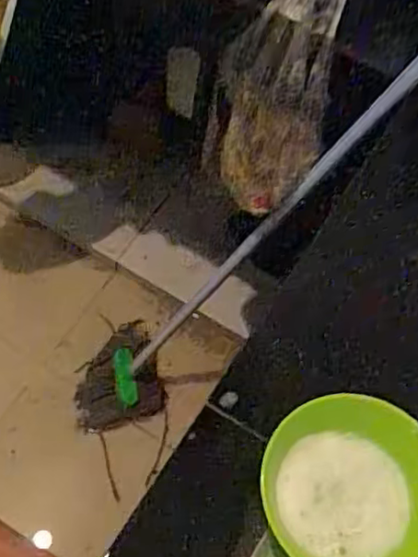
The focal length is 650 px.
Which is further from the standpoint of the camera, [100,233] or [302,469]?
[100,233]

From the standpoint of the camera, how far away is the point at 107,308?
147.7 centimetres

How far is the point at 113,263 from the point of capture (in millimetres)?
1509

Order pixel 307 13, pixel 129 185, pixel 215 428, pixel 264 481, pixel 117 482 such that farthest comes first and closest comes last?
pixel 129 185, pixel 117 482, pixel 307 13, pixel 215 428, pixel 264 481

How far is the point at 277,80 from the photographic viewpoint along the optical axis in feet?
2.859

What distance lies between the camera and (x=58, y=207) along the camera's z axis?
1551 mm

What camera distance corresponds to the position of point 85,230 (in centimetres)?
155.3

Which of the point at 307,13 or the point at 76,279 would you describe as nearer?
the point at 307,13

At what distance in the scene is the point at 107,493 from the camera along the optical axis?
133.8 cm

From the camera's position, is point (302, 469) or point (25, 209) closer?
point (302, 469)

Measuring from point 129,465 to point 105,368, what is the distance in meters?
0.223

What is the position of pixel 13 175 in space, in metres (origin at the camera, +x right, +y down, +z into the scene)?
(-0.459, -0.238, 1.528)

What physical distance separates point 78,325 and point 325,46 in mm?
860

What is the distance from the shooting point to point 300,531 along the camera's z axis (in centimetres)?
50.7

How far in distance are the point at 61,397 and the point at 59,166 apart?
53.1 centimetres

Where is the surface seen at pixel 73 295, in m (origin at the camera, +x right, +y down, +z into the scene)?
(-0.321, 0.039, 1.514)

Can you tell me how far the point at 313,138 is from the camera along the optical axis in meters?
0.888

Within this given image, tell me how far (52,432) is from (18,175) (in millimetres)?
610

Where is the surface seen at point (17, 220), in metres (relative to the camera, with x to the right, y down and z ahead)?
(-0.463, -0.139, 1.568)

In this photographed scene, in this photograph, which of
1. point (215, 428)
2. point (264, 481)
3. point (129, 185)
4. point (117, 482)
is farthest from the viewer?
point (129, 185)

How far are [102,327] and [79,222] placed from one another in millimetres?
268

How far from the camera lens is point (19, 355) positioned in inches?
57.20

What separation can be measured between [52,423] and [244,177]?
0.736 m
